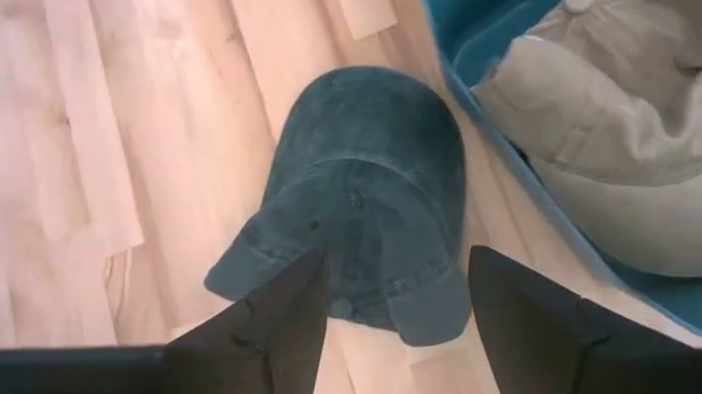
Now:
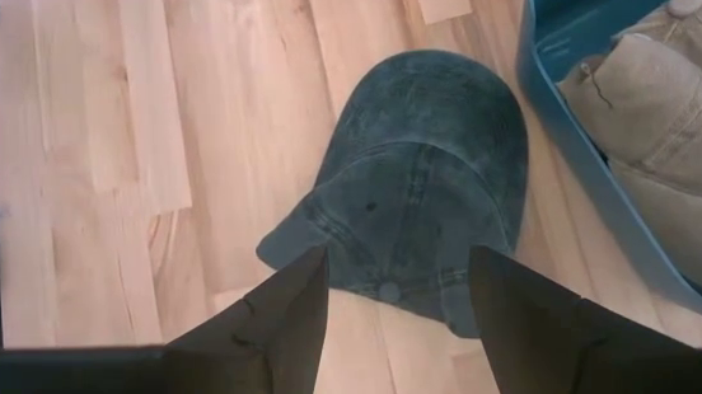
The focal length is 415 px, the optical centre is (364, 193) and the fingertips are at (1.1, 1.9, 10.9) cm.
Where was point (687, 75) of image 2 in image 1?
[577, 72]
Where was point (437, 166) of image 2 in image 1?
[369, 180]
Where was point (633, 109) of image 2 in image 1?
[535, 109]
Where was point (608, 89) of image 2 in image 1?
[509, 92]
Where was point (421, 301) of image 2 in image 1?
[373, 314]
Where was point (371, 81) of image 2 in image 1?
[304, 102]
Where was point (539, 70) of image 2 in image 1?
[453, 77]
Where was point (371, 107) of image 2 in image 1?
[305, 127]
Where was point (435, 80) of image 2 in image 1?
[362, 95]
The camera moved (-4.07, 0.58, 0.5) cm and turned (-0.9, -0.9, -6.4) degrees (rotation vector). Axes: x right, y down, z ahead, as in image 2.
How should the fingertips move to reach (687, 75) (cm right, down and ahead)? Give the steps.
Match in image 1: (577, 72)
Lens distortion: small
With the camera's turn undone = (577, 72) rotated by (0.9, 0.9, 6.4) degrees = (599, 89)
Shift in x = 599 − 687 = -88 px
Pixels from centre = 599 − 364 = 235 px
Depth = (focal length × move right − pixels from centre × move ahead) / shift = (415 × (-4.07) − 235 × 0.5) / (-88) = (-1689.05 − 117.5) / (-88) = -1806.55 / (-88) = 20.5 cm
Right of the camera ≈ 16.2 cm
Down from the camera ≈ -5.9 cm
From the fingertips = (right, down, depth) − fingertips = (16.2, -5.9, 20.5) − (1.1, 1.9, 10.9) = (15.1, -7.8, 9.6) cm
Between the fingers? no
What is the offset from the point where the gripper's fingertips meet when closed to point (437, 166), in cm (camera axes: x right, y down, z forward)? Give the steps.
Match in image 1: (369, 180)
Lens distortion: small
With the camera's turn undone = (369, 180) rotated by (0.9, 0.9, 6.4) degrees = (377, 174)
Shift in x = 377 − 437 = -60 px
Pixels from centre = 377 − 364 = 13 px
Depth = (focal length × move right − pixels from centre × move ahead) / shift = (415 × (-4.07) − 13 × 0.5) / (-60) = (-1689.05 − 6.5) / (-60) = -1695.55 / (-60) = 28.3 cm
Right of the camera = (x − centre x) × depth / focal length = (437 − 364) × 28.3 / 415 = 5.0 cm
Down from the camera = (y − centre y) × depth / focal length = (166 − 193) × 28.3 / 415 = -1.8 cm
From the fingertips = (right, down, depth) − fingertips = (5.0, -1.8, 28.3) − (1.1, 1.9, 10.9) = (3.9, -3.7, 17.4) cm
Between the fingers? no
